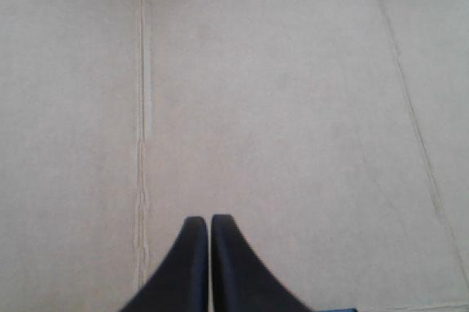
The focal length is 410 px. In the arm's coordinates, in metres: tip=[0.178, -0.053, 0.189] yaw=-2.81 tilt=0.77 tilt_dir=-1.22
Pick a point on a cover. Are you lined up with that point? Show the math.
Cover: at (61, 126)
Going straight down, the gripper lands at: (215, 279)
Offset right in the picture ~ -0.099 m
Offset up in the picture ~ 0.100 m
Picture right, in the arm's axes = (cos(yaw), sin(yaw)) = (cos(-2.81), sin(-2.81)) = (-0.946, -0.326)
Picture up, in the arm's axes = (-sin(yaw), cos(yaw)) = (0.326, -0.946)
Move = offset right * picture right + offset up * picture up = -0.099 * (-0.946, -0.326) + 0.100 * (0.326, -0.946) = (0.126, -0.062) m
Goal = tip + move = (0.178, -0.053) + (0.126, -0.062) = (0.304, -0.115) m
Length of the move = sqrt(0.126**2 + (-0.062)**2) = 0.140 m
Lined up (within 0.02 m)? 0.140 >= 0.02, so no
